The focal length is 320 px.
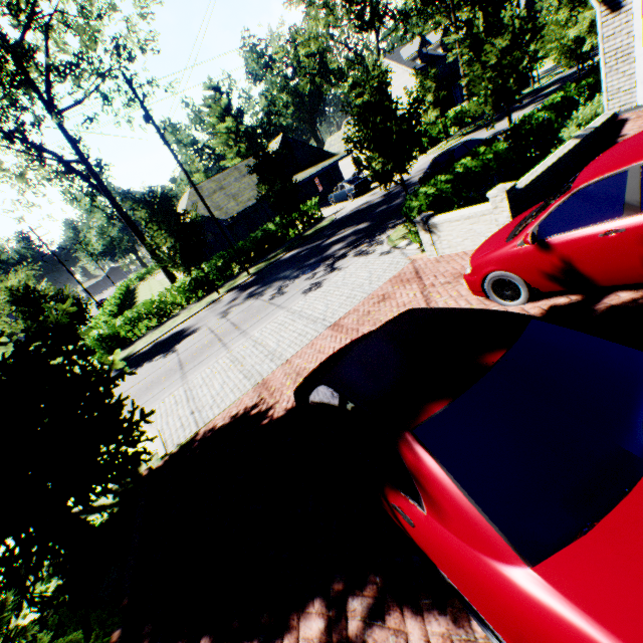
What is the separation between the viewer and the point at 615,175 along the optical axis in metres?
3.60

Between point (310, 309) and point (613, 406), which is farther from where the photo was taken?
point (310, 309)

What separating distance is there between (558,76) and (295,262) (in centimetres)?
3498

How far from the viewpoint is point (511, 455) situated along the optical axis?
1698 millimetres

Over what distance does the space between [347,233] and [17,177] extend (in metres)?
24.5

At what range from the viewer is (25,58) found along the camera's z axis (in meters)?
16.1

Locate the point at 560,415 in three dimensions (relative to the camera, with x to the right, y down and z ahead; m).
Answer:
(1.30, 0.51, 1.75)

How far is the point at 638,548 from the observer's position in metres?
1.29

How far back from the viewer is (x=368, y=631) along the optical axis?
2586mm

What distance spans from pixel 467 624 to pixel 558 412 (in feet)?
5.74

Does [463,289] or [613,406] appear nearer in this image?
[613,406]

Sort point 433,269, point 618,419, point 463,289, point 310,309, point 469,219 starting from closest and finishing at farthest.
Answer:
point 618,419 → point 463,289 → point 469,219 → point 433,269 → point 310,309

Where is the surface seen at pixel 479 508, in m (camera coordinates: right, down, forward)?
(0.80, 0.94, 1.62)

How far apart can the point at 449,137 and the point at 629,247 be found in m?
34.0

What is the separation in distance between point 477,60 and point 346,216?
1078 centimetres

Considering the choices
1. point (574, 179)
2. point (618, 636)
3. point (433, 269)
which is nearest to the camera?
point (618, 636)

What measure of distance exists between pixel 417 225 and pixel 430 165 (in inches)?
344

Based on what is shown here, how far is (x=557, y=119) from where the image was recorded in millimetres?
13109

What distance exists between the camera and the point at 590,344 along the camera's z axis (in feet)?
6.71

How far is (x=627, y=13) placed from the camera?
788 centimetres

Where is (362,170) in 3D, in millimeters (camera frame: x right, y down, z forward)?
(1746, -6489, 13797)

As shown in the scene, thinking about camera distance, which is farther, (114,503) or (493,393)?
(114,503)

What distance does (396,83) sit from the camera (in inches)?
1955
